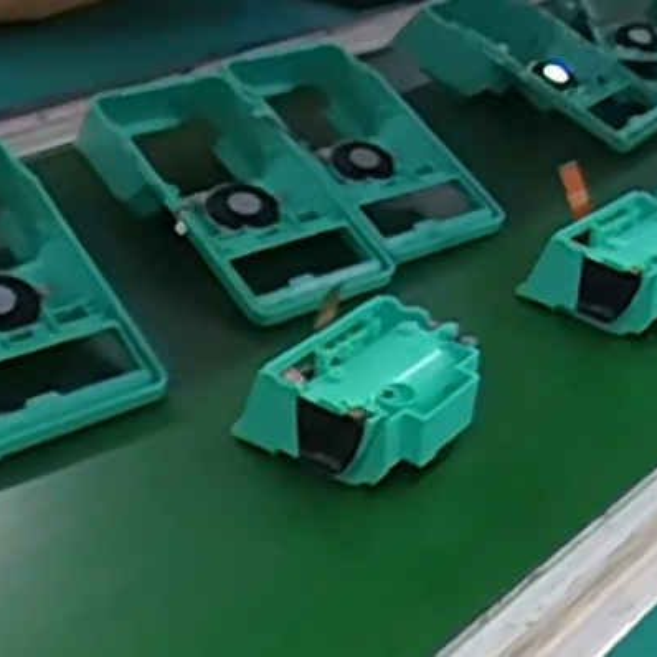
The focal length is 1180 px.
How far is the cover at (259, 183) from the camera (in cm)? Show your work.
Edge pixels: (125, 88), (352, 297)
Real size ≈ 15.6 cm
Size in pixels = sqrt((352 - 125)^2 + (297 - 88)^2) = 309 px
Distance from the camera = focal length * real size / size in pixels = 1180 * 15.6 / 309 = 59.6 cm
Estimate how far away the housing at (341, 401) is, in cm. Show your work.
Edge pixels: (271, 360), (458, 435)
Real size ≈ 7.8 cm
Size in pixels = sqrt((458 - 271)^2 + (435 - 360)^2) = 201 px
Distance from the camera = focal length * real size / size in pixels = 1180 * 7.8 / 201 = 45.8 cm
